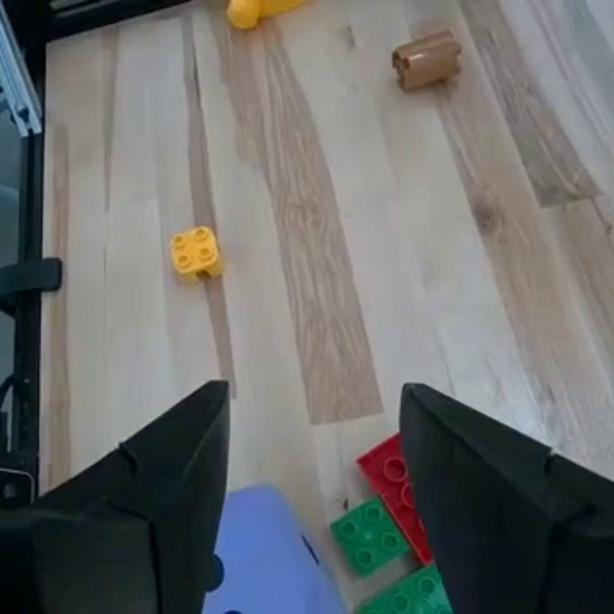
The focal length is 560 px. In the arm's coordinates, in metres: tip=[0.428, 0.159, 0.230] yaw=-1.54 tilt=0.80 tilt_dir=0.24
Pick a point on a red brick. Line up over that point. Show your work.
Red brick: at (388, 478)
Going straight down, the gripper lands at: (368, 500)
Error right in the picture ≈ 0.011 m
Error up in the picture ≈ 0.012 m
Picture right, in the arm's axes = (cos(yaw), sin(yaw)) = (cos(-1.54), sin(-1.54)) = (0.031, -1.000)
Picture up, in the arm's axes = (-sin(yaw), cos(yaw)) = (1.000, 0.031)
Move = error right * picture right + error up * picture up = 0.011 * (0.031, -1.000) + 0.012 * (1.000, 0.031) = (0.012, -0.011) m
New position = tip + move = (0.428, 0.159) + (0.012, -0.011) = (0.440, 0.148) m
Length of the move = sqrt(0.012^2 + (-0.011)^2) = 0.016 m
Lined up before moving (within 0.02 m)? 0.016 < 0.02, so yes
